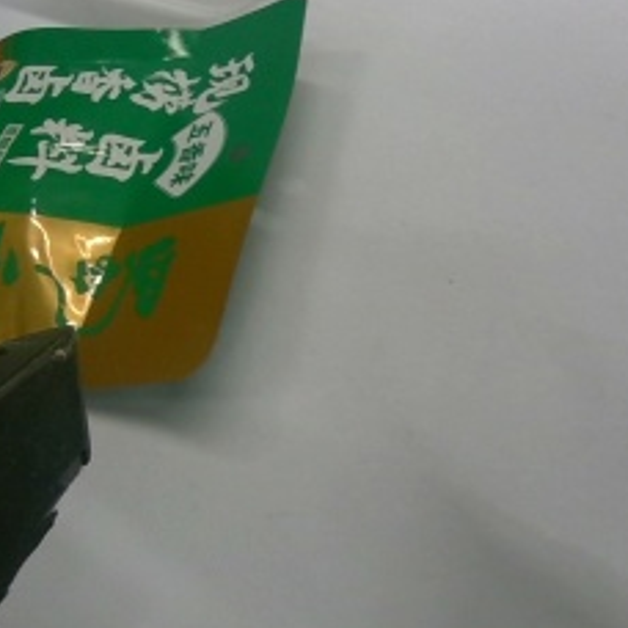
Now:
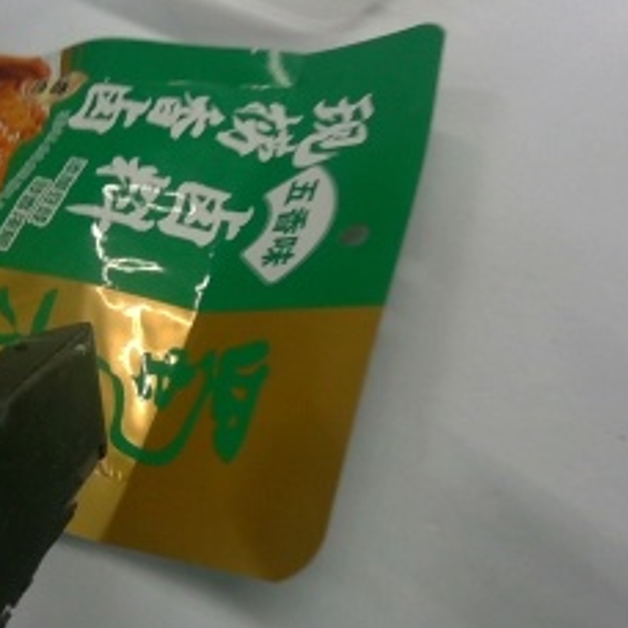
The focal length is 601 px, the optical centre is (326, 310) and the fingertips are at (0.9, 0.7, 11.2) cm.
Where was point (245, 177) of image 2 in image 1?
[155, 127]
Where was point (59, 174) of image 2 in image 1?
out of view
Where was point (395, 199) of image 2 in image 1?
[269, 125]
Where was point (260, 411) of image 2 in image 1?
[169, 283]
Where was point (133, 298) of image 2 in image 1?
[69, 222]
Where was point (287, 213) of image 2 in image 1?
[189, 147]
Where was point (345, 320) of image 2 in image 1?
[230, 210]
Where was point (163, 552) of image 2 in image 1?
[100, 385]
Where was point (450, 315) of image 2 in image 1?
[323, 215]
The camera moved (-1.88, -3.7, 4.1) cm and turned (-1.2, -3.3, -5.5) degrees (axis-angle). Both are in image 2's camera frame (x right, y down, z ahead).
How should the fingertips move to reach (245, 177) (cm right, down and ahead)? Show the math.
Same point in image 1: (155, 127)
Lens distortion: small
With the camera's turn undone = (155, 127) rotated by (1.2, 3.3, 5.5) degrees = (209, 102)
Parallax in y = 102 - 177 = -75 px
Pixels from centre = 102 - 310 = -208 px
Depth = (focal length * move down - pixels from centre * move ahead) / parallax = (601 * (-3.7) - (-208) * 4.1) / (-75) = (-2223.7 - (-852.8)) / (-75) = -1370.9 / (-75) = 18.3 cm
Right of the camera = (x - centre x) * depth / focal length = (245 - 326) * 18.3 / 601 = -2.5 cm
Down from the camera = (y - centre y) * depth / focal length = (177 - 310) * 18.3 / 601 = -4.0 cm
From the fingertips = (right, down, depth) - fingertips = (-2.5, -4.0, 18.3) - (0.9, 0.7, 11.2) = (-3.4, -4.7, 7.1) cm
Between the fingers? no
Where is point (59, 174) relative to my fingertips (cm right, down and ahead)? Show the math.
Same point in image 1: out of view, so can't triangulate
Estimated depth ≈ 18.1 cm
Right of the camera = (x - centre x) * depth / focal length = (59 - 326) * 18.1 / 601 = -8.0 cm
Down from the camera = (y - centre y) * depth / focal length = (174 - 310) * 18.1 / 601 = -4.1 cm
From the fingertips = (right, down, depth) - fingertips = (-8.0, -4.1, 18.1) - (0.9, 0.7, 11.2) = (-8.9, -4.8, 6.9) cm
Between the fingers? no
